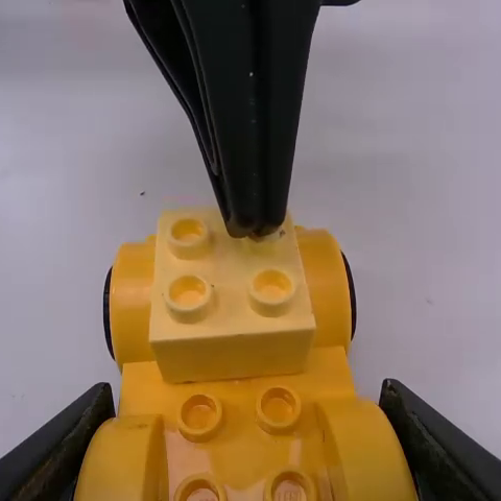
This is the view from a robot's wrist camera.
If the end effector wanted to touch the light yellow block at [230, 313], how should it shift along each of its own axes?
A: left: 0.004 m, then up: 0.027 m, then back: 0.002 m
B: left: 0.004 m, then down: 0.027 m, then back: 0.002 m

A

